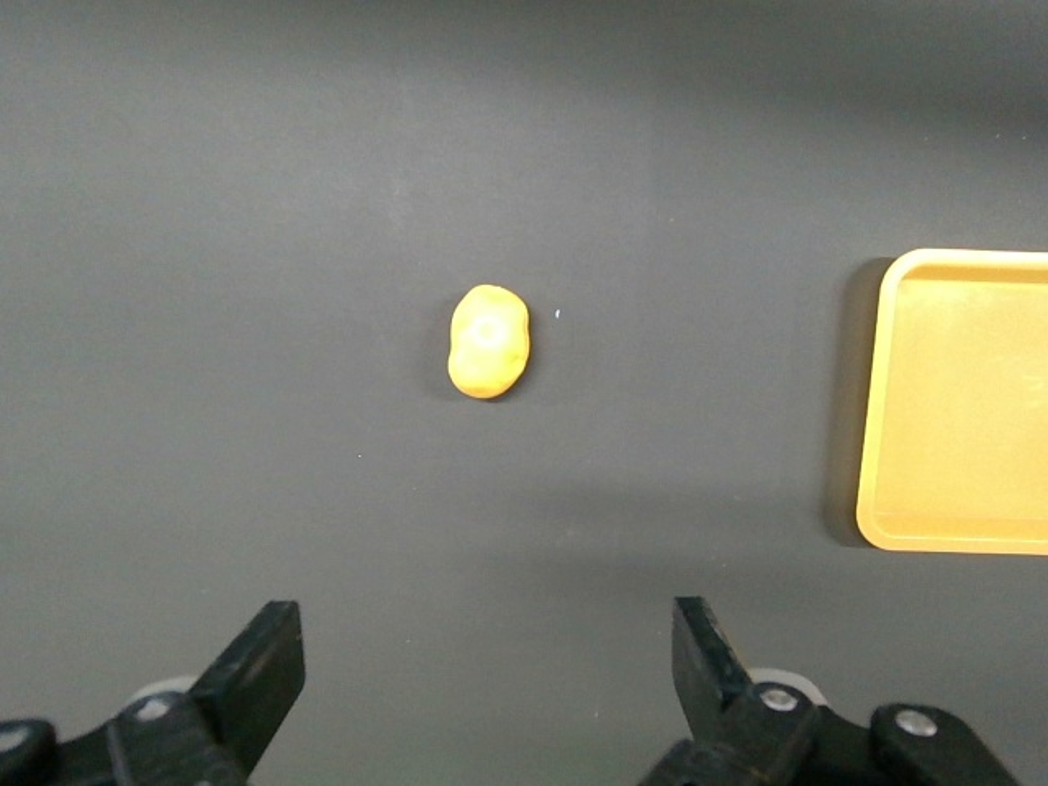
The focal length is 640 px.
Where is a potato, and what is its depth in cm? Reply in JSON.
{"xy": [488, 341], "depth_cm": 50.8}
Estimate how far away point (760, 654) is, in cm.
60.4
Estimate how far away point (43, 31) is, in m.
0.525
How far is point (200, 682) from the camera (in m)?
0.118
